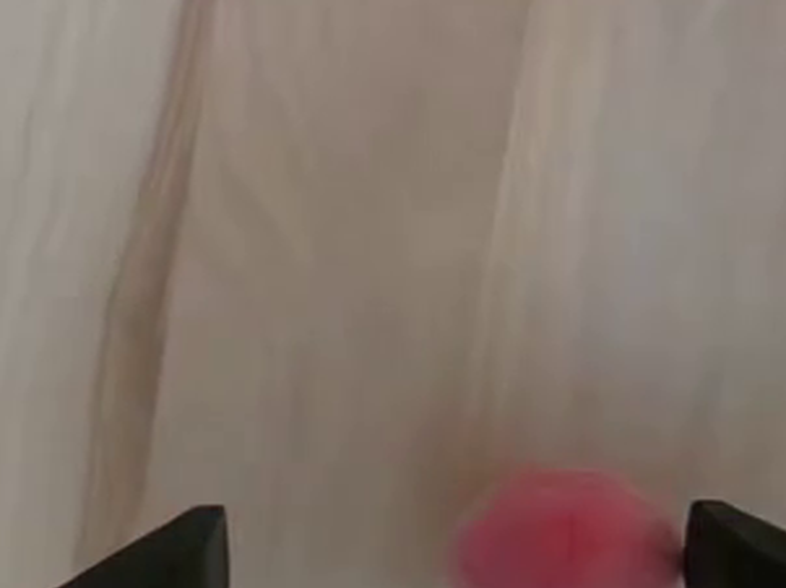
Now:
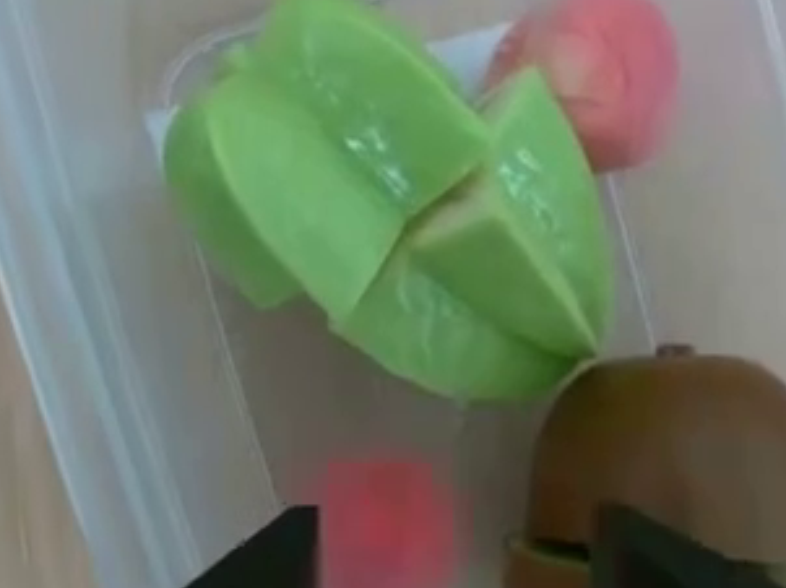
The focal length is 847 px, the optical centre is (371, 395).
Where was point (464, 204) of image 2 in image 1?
out of view
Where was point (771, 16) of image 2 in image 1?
out of view
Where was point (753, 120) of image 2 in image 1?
out of view
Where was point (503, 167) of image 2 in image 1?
out of view
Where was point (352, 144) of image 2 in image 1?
out of view
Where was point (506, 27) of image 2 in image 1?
out of view
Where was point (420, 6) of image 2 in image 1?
out of view
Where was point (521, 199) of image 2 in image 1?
out of view
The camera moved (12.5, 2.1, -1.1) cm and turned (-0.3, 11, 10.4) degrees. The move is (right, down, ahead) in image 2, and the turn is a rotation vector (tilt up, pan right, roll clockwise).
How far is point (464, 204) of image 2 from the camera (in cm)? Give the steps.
Match in image 1: out of view, so can't triangulate
Depth ≈ 11.6 cm
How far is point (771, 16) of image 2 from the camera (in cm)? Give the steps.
Match in image 1: out of view, so can't triangulate
Depth ≈ 16.6 cm
